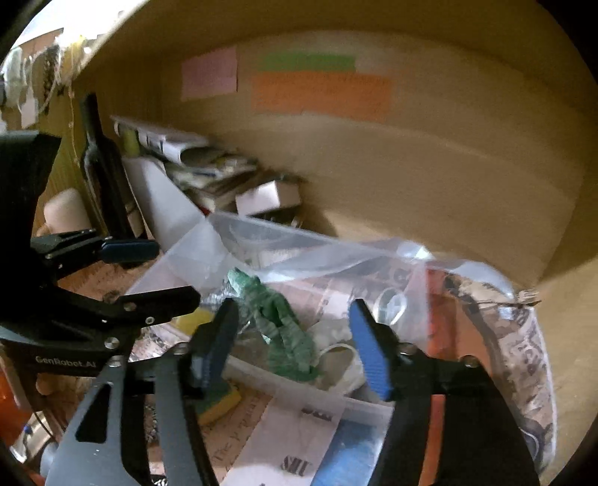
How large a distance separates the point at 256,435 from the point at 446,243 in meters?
0.329

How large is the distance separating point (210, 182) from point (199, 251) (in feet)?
0.298

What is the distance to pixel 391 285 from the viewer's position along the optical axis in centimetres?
25.3

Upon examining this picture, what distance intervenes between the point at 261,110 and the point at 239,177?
0.374 ft

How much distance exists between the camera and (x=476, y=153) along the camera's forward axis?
19.7 centimetres

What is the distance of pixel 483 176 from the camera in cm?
20.6

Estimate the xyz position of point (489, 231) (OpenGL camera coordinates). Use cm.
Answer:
(27.1, 2.2, -23.3)

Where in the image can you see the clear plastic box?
[261,370]

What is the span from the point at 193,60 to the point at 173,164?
22.5 centimetres

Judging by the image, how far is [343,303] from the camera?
0.266 m

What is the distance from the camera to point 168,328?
0.500 feet

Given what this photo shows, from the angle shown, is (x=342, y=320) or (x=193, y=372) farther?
(x=342, y=320)

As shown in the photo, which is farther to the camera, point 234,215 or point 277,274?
point 277,274

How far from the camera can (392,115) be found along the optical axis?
231mm

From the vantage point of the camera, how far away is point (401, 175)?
0.268 metres

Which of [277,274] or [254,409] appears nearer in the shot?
[254,409]

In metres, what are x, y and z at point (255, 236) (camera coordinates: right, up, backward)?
(-0.050, 0.014, -0.304)

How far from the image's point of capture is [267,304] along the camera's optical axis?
16.2 centimetres
